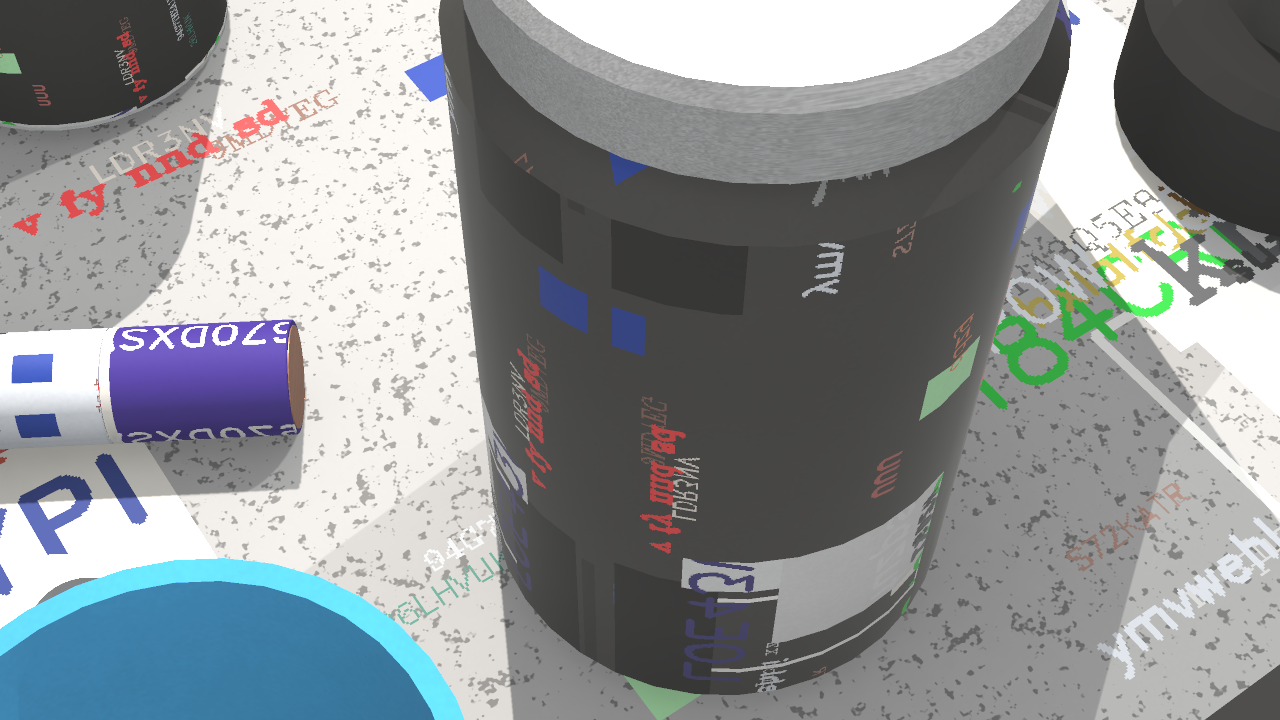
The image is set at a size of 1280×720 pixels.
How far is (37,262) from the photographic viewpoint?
0.35 meters

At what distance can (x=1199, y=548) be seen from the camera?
12.46 inches

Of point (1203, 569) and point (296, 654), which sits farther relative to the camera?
point (1203, 569)

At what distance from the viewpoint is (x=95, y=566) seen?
297mm

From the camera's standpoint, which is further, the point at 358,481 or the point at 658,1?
the point at 358,481

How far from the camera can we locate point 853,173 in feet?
0.65

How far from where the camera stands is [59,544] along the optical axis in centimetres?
31.5

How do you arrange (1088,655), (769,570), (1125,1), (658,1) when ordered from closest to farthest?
(658,1) → (769,570) → (1088,655) → (1125,1)

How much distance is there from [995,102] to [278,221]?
0.20 m

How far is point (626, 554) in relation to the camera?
26.2 cm

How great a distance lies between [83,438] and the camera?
0.32 metres

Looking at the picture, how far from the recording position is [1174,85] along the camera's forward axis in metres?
0.35

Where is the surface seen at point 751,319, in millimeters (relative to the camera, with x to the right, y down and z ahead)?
(13, -5, 211)

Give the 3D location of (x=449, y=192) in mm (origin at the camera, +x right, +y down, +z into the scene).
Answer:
(-39, -34, 365)

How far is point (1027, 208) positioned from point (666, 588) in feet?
0.26

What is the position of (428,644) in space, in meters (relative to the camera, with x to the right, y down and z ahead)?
(-0.036, 0.049, 0.304)

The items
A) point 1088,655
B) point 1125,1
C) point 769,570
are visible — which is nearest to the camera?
point 769,570

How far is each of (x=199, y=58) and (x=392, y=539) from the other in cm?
12.4

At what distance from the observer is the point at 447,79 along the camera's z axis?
21.9cm

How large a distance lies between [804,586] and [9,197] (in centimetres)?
19.3

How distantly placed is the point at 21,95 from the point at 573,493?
0.17 metres

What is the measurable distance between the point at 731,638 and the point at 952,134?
10.5 centimetres
